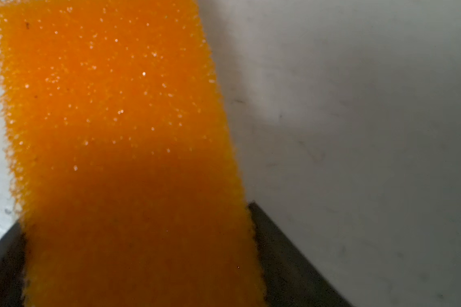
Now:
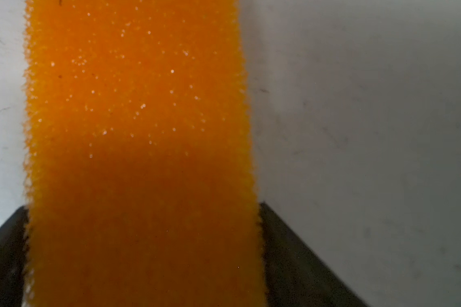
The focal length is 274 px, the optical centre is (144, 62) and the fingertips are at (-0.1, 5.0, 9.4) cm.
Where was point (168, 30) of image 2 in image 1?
[134, 35]
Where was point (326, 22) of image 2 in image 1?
[306, 36]
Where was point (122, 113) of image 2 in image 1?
[100, 121]
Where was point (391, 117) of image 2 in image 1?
[372, 134]
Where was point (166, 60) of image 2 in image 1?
[137, 64]
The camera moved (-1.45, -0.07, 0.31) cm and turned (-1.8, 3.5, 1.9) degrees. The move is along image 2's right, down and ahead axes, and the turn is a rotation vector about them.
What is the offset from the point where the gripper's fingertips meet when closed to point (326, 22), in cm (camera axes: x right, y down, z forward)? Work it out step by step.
Same point in image 1: (306, 36)
Lens distortion: small
With the camera's turn undone = (306, 36) rotated by (1.8, -3.5, -1.9) degrees = (284, 23)
Parallax in x = 284 - 326 = -42 px
Pixels from centre = 284 - 144 = 140 px
Depth = (focal length * move right - pixels from centre * move ahead) / parallax = (274 * (-1.45) - 140 * 0.31) / (-42) = (-397.3 - 43.4) / (-42) = -440.7 / (-42) = 10.5 cm
Right of the camera = (x - centre x) * depth / focal length = (326 - 144) * 10.5 / 274 = 7.0 cm
Down from the camera = (y - centre y) * depth / focal length = (22 - 62) * 10.5 / 274 = -1.5 cm
Offset = (right, down, depth) - fingertips = (7.0, -1.5, 10.5) - (-0.1, 5.0, 9.4) = (7.1, -6.5, 1.1) cm
Would the fingertips close on that exact spot? no
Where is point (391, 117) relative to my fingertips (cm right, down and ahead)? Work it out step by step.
Same point in image 1: (372, 134)
Lens distortion: small
With the camera's turn undone = (372, 134) rotated by (1.8, -3.5, -1.9) degrees = (346, 115)
Parallax in x = 346 - 391 = -45 px
Pixels from centre = 346 - 144 = 202 px
Depth = (focal length * move right - pixels from centre * move ahead) / parallax = (274 * (-1.45) - 202 * 0.31) / (-45) = (-397.3 - 62.62) / (-45) = -459.92 / (-45) = 10.2 cm
Right of the camera ~ 9.3 cm
Down from the camera ~ 1.9 cm
Offset = (right, down, depth) - fingertips = (9.3, 1.9, 10.2) - (-0.1, 5.0, 9.4) = (9.4, -3.1, 0.8) cm
Would the fingertips close on that exact spot? no
